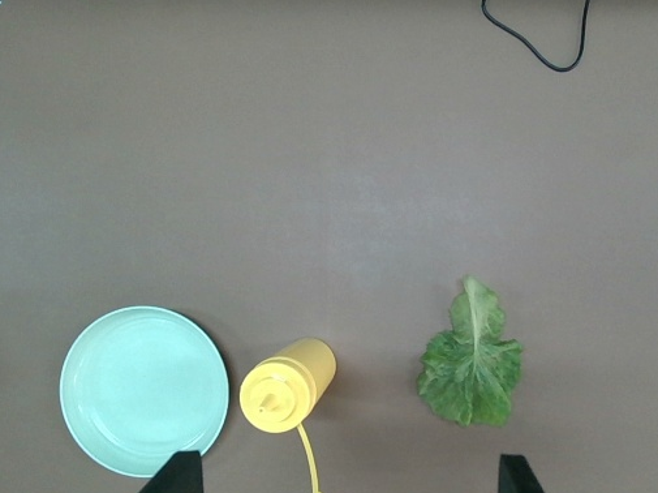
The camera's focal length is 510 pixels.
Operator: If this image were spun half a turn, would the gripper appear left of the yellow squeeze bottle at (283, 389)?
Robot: Yes.
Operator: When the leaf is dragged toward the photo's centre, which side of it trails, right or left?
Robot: Right.
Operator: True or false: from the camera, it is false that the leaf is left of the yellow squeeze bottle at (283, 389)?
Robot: True.
